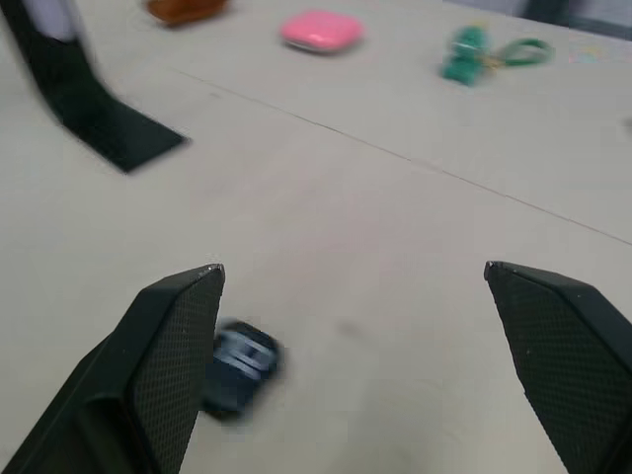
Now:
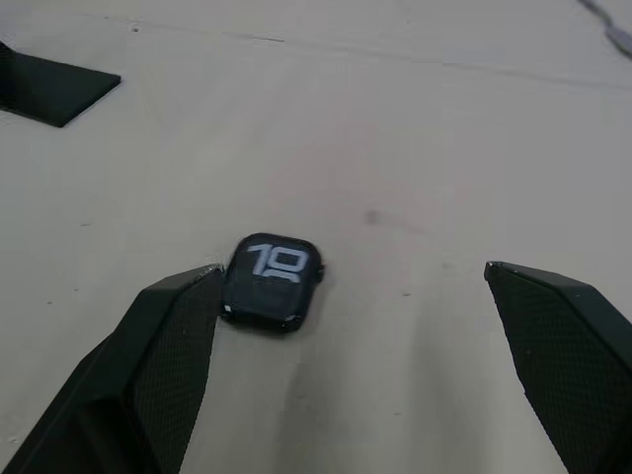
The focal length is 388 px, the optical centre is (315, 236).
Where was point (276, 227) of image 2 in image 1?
[261, 318]
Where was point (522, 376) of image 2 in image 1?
on the gripper
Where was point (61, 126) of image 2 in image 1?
[127, 174]
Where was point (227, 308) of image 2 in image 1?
hidden
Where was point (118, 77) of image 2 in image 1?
[187, 139]
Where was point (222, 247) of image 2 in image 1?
hidden
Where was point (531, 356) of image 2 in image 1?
on the gripper
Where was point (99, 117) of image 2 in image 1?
[159, 172]
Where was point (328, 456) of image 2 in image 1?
out of view
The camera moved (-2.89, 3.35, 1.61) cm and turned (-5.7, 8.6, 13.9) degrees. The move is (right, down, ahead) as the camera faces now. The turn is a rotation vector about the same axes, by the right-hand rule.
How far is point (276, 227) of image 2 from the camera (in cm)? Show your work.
Same point in image 1: (261, 318)
Lens distortion: small
Corrected for the turn = (261, 318) rotated by (5.7, -8.6, -13.9) degrees = (219, 298)
Parallax in y = 298 - 227 = 71 px
Pixels from centre = 298 - 236 = 62 px
Depth = (focal length · move down - pixels from centre · move ahead) / parallax = (388 · 3.35 - 62 · 1.61) / 71 = (1299.8 - 99.82) / 71 = 1199.98 / 71 = 16.9 cm
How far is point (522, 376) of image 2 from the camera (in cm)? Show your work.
Same point in image 1: it moves with the camera, so can't triangulate
Depth by eye ≈ 8.6 cm
